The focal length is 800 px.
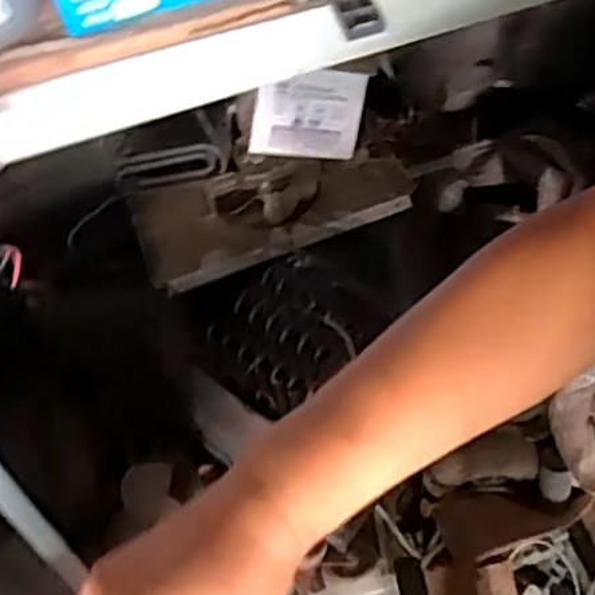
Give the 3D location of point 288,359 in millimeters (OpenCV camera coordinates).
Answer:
(-9, 80, 1079)

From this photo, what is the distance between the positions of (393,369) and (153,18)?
348 mm

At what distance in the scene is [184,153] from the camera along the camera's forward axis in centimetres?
126.8

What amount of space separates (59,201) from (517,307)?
40.95 inches

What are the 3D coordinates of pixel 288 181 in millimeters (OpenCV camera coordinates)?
(-12, -186, 1265)

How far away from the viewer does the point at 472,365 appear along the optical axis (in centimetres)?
37.7

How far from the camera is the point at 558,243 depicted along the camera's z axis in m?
0.374

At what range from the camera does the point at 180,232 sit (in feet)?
4.173

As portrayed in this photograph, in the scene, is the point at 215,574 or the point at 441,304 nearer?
the point at 215,574

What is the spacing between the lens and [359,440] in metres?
0.375

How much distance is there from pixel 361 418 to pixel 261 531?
0.067 m

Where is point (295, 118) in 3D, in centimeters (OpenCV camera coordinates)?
(-0.1, -27.2, 119.6)

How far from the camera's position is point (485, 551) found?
1.240 m

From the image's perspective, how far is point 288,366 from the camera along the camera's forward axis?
1075 millimetres

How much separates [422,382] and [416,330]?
0.091 feet

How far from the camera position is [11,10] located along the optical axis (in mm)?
559

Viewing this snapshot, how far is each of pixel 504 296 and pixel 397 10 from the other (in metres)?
0.332

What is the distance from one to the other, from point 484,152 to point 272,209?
0.483 metres

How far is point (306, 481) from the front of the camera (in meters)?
0.367
